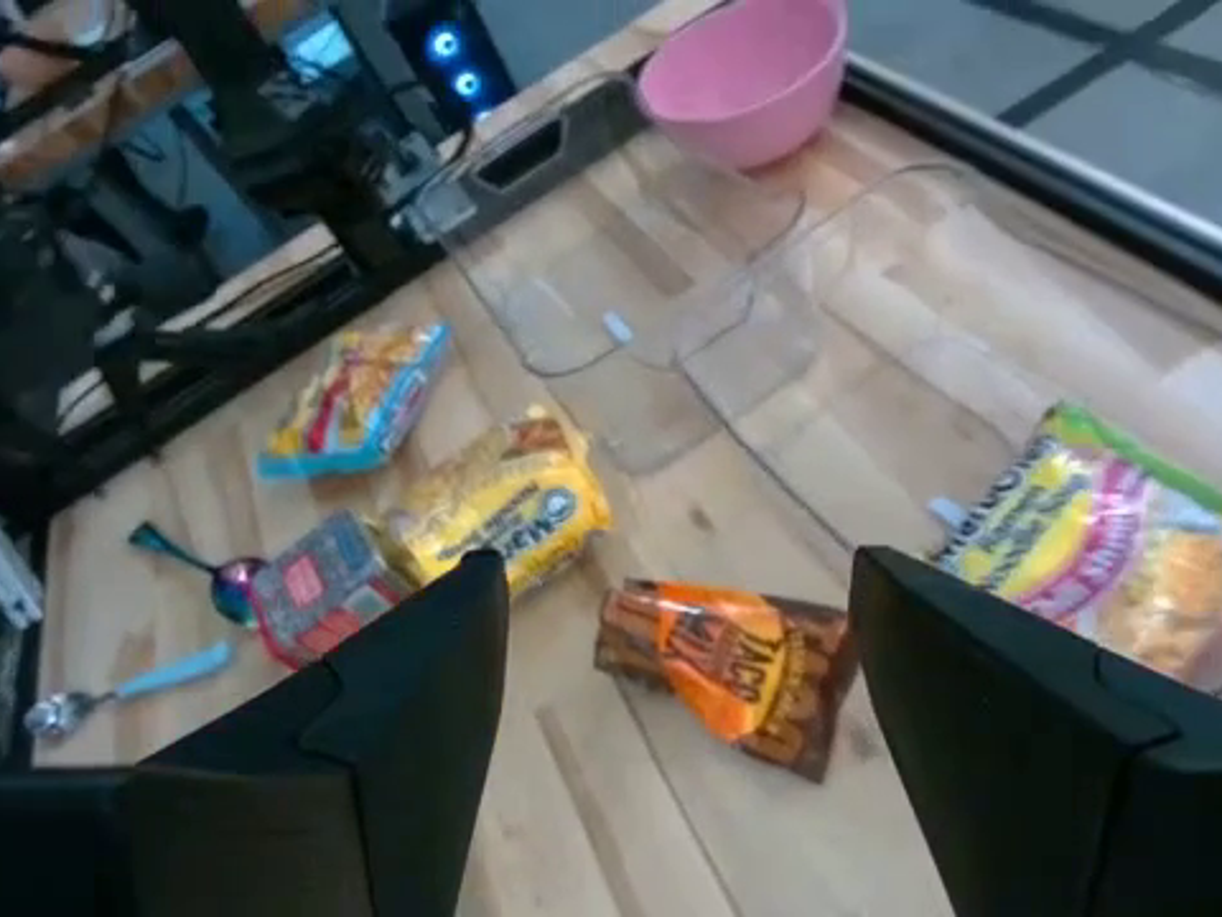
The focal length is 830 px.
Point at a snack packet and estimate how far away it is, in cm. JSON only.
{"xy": [744, 650], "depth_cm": 39.0}
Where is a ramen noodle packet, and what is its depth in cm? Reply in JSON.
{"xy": [1101, 536], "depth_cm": 32.1}
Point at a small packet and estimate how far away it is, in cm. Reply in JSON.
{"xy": [512, 497], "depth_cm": 45.5}
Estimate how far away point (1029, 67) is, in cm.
192.4
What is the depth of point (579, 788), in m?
0.39
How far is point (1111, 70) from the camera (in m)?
1.81
